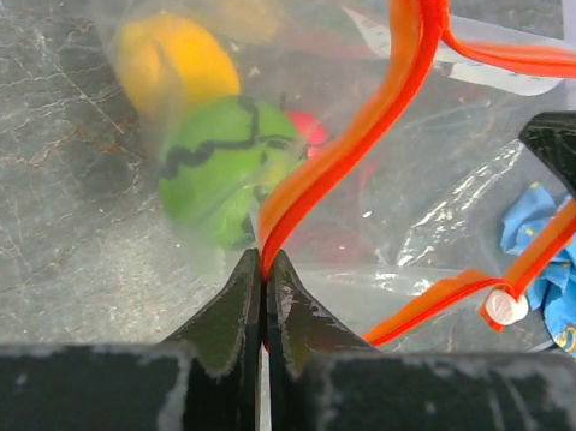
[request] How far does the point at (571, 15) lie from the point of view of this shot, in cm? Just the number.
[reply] 65.0
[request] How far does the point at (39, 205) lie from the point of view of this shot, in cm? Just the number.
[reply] 30.1
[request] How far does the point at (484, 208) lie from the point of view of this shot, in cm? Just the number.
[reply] 56.0
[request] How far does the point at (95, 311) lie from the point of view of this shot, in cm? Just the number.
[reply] 32.4
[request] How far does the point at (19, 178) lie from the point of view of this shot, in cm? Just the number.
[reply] 29.3
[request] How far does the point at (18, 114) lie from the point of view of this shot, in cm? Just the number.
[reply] 29.1
